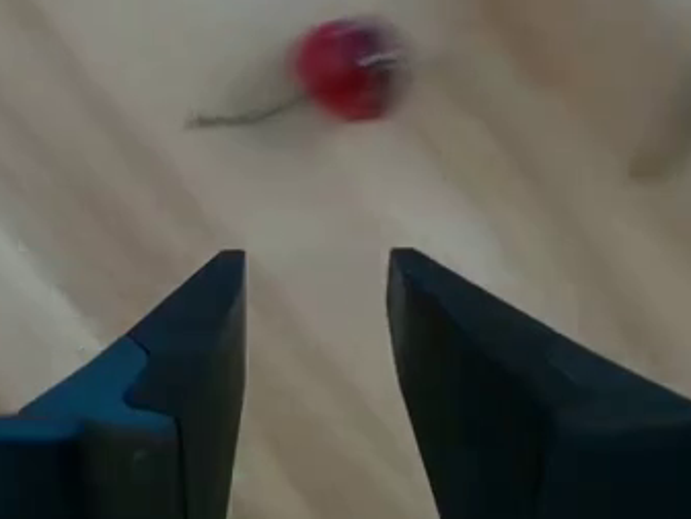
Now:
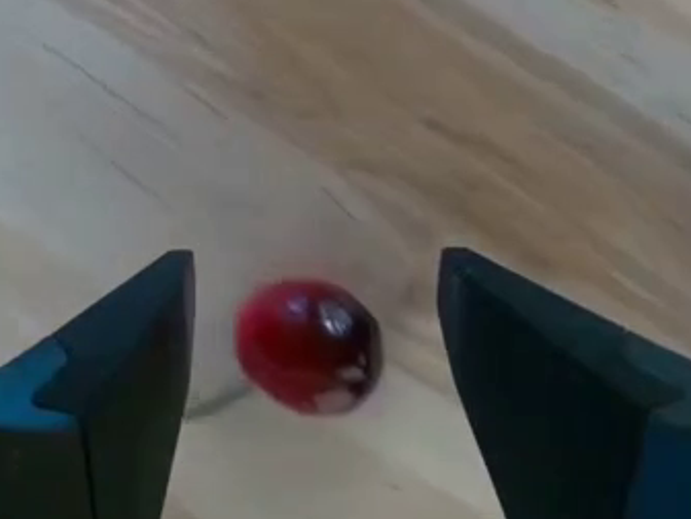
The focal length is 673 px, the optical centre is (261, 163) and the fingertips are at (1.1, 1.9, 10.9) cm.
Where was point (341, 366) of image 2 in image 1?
[366, 91]
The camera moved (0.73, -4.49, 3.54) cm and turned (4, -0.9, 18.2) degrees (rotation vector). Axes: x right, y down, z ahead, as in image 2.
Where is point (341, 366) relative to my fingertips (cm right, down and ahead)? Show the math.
Same point in image 1: (366, 91)
Lens distortion: small
With the camera's turn undone = (366, 91) rotated by (-4, 0.9, -18.2) degrees = (356, 107)
Parallax in y = 107 - 366 = -259 px
Pixels from centre = 107 - 163 = -56 px
Depth = (focal length * move down - pixels from centre * move ahead) / parallax = (673 * (-4.49) - (-56) * 3.54) / (-259) = (-3021.77 - (-198.24)) / (-259) = -2823.53 / (-259) = 10.9 cm
Right of the camera = (x - centre x) * depth / focal length = (341 - 261) * 10.9 / 673 = 1.3 cm
Down from the camera = (y - centre y) * depth / focal length = (366 - 163) * 10.9 / 673 = 3.3 cm
Offset = (right, down, depth) - fingertips = (1.3, 3.3, 10.9) - (1.1, 1.9, 10.9) = (0.2, 1.4, 0.0) cm
Between the fingers? maybe
